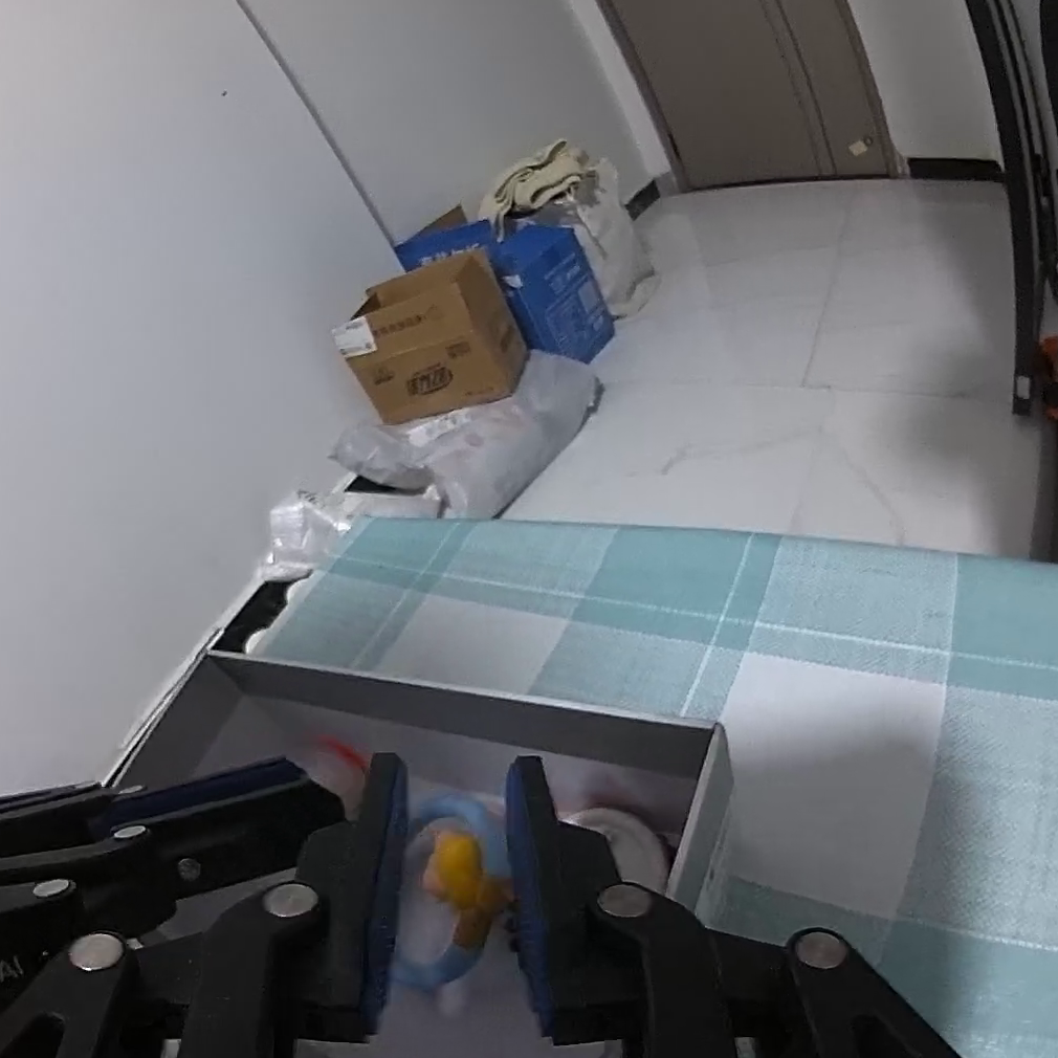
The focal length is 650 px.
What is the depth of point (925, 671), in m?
0.158
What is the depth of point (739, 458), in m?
0.886
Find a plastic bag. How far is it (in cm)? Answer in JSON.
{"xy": [480, 454], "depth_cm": 98.9}
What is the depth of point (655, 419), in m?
1.041
